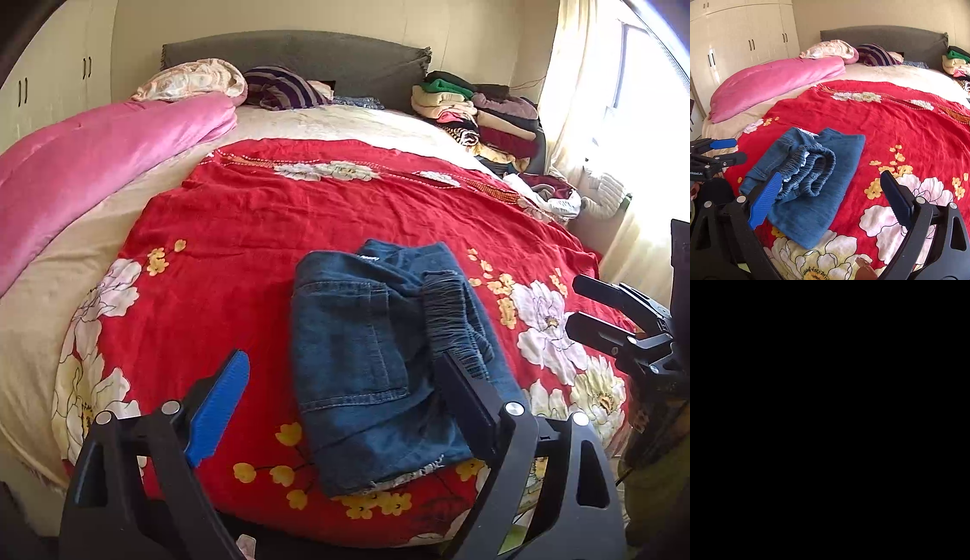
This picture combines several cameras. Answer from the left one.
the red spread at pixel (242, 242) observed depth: 29.5 centimetres
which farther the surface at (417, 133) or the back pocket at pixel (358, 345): the surface at (417, 133)
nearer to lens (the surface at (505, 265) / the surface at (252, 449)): the surface at (252, 449)
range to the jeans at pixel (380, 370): 16.9 centimetres
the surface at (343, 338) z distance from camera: 18.7 centimetres
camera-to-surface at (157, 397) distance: 15.7 centimetres
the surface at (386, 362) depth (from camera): 17.4 centimetres
